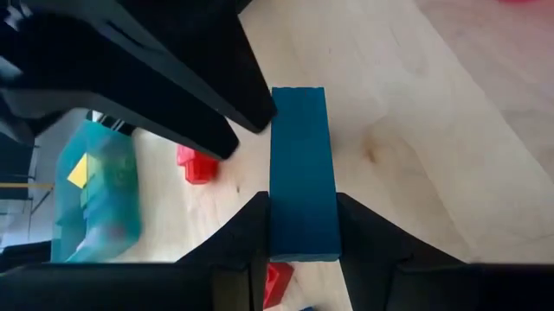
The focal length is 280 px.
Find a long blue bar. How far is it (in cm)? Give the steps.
Location: (299, 164)
Opposite edges: (270, 174), (333, 174)
Apparent size = 333 - 270 = 63 px
True size ≈ 2.3 cm
Depth = focal length · true size / apparent size = 280 · 2.3 / 63 = 10.2 cm
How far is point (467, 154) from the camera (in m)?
0.155
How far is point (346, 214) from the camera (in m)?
0.088
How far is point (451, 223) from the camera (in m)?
0.154
